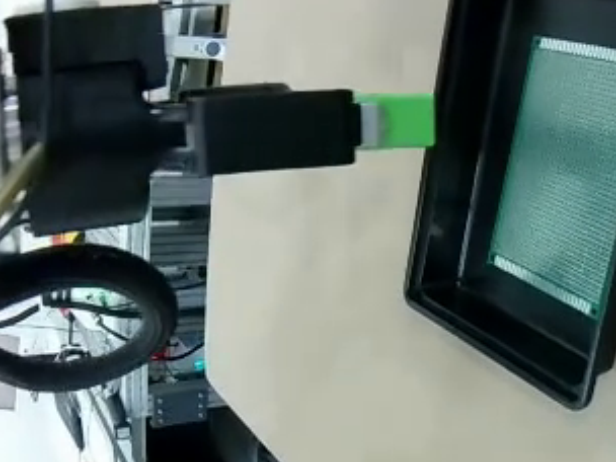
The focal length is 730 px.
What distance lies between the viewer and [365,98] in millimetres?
277

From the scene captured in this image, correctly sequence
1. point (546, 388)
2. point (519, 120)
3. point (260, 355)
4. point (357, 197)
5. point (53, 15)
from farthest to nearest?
point (260, 355) > point (357, 197) > point (519, 120) > point (546, 388) > point (53, 15)

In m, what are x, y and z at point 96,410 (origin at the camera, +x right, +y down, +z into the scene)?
(-0.577, 0.461, 1.849)

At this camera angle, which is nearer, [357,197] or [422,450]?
[422,450]

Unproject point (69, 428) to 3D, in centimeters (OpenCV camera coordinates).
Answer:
(-77.4, 60.2, 217.7)

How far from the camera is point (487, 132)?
1.202 feet

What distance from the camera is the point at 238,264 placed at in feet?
2.220

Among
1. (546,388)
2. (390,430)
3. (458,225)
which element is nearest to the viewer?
(546,388)

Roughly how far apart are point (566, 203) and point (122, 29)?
209mm

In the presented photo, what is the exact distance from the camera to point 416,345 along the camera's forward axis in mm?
429

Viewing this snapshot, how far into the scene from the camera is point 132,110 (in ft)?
0.868

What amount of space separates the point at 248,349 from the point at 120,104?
42.5 centimetres

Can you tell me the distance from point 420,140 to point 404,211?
0.506 feet

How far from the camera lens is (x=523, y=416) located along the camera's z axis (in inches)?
13.70

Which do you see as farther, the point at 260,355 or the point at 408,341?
the point at 260,355

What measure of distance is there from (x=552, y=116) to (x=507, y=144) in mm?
33

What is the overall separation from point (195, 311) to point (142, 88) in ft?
4.912

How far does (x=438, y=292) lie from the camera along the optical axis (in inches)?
15.01

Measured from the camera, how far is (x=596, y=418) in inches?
12.06

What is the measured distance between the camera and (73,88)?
256 millimetres

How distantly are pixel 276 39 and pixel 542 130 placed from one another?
1.048 ft

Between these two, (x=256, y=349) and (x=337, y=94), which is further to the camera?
(x=256, y=349)

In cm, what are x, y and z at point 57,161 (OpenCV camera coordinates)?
(-9.1, -2.7, 25.4)
